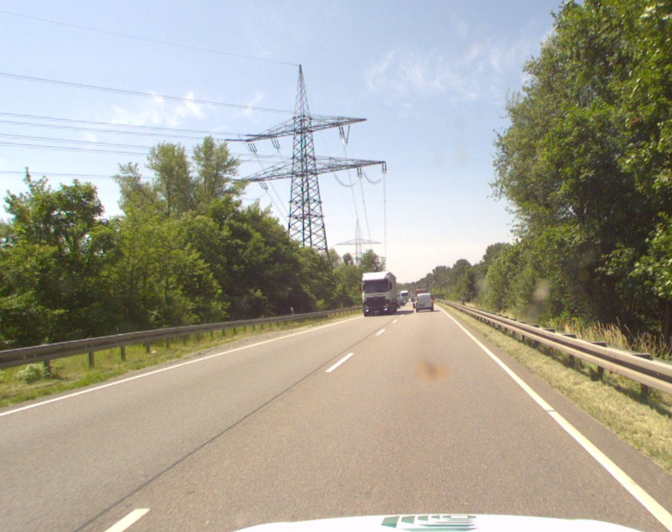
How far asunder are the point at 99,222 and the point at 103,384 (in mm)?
20597

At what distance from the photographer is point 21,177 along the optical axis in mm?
29953

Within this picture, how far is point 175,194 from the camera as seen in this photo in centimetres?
5636

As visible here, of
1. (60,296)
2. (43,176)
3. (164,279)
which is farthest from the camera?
(164,279)

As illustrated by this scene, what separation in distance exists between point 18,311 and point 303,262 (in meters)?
43.2

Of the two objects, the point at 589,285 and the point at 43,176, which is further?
the point at 43,176

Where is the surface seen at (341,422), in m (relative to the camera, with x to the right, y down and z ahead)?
(0.11, 1.90, 7.12)

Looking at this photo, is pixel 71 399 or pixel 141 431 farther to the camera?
pixel 71 399

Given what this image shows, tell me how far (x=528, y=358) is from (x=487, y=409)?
560 cm

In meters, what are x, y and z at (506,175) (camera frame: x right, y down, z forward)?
(6.45, -3.30, 21.11)

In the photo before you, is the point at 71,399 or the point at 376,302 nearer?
the point at 71,399

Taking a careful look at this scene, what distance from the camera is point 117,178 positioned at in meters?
53.7

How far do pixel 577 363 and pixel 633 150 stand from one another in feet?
20.5

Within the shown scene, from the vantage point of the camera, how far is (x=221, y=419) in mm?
7665

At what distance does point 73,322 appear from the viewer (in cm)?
2845

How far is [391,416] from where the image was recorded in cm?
733

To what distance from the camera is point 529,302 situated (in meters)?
29.7

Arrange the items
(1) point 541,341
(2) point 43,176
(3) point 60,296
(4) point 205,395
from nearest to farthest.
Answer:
(4) point 205,395 < (1) point 541,341 < (3) point 60,296 < (2) point 43,176

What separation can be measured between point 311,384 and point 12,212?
21.8m

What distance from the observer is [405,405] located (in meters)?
8.08

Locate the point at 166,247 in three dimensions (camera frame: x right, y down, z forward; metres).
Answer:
(-8.13, -0.83, 30.76)

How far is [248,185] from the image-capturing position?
61131 millimetres

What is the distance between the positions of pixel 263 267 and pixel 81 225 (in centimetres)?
2286
